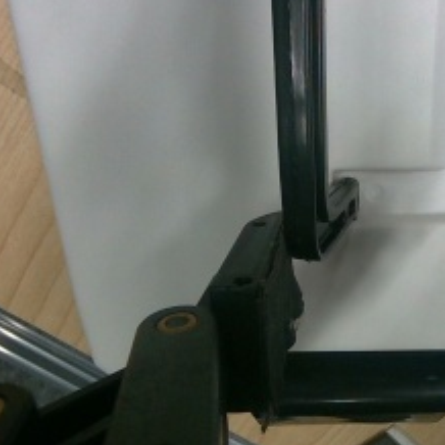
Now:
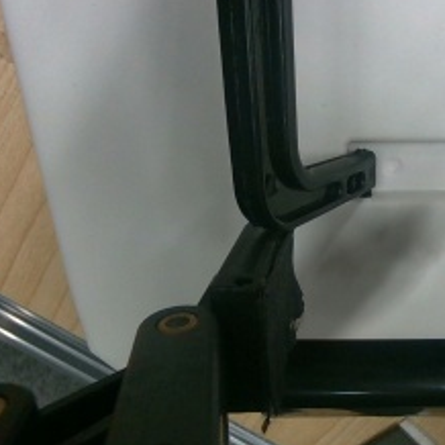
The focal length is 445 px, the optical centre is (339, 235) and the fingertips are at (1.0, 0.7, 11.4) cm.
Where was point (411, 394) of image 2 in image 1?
[399, 402]
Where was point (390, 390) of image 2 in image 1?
[380, 398]
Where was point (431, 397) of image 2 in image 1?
[418, 404]
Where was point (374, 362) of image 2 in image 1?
[360, 372]
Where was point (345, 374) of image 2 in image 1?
[338, 383]
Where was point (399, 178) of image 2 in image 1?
[381, 203]
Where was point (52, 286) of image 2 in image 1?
[57, 302]
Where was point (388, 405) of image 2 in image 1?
[378, 412]
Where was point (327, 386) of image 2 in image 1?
[320, 395]
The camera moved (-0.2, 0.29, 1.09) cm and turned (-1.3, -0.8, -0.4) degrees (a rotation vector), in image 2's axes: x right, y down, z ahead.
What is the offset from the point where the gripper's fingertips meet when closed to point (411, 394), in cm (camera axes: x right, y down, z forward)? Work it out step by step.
Match in image 1: (399, 402)
Lens distortion: small, but there's too little parallax to triangulate reliably
Depth by eye ≈ 13.0 cm
Right of the camera = (x - centre x) · depth / focal length = (411 - 339) · 13.0 / 445 = 2.1 cm
Down from the camera = (y - centre y) · depth / focal length = (394 - 235) · 13.0 / 445 = 4.6 cm
Offset = (right, down, depth) - fingertips = (2.1, 4.6, 13.0) - (1.0, 0.7, 11.4) = (1.1, 3.9, 1.6) cm
Between the fingers? no
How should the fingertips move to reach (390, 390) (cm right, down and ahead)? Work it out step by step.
Match in image 1: (380, 398)
Lens distortion: small
Without the rotation = (380, 398) rotated by (1.3, 0.8, 0.4) degrees = (385, 387)
Parallax in x = 385 - 390 = -5 px, too small to triangulate
Depth by eye ≈ 13.0 cm
Right of the camera = (x - centre x) · depth / focal length = (390 - 339) · 13.0 / 445 = 1.5 cm
Down from the camera = (y - centre y) · depth / focal length = (390 - 235) · 13.0 / 445 = 4.5 cm
Offset = (right, down, depth) - fingertips = (1.5, 4.5, 13.0) - (1.0, 0.7, 11.4) = (0.5, 3.8, 1.6) cm
Between the fingers? no
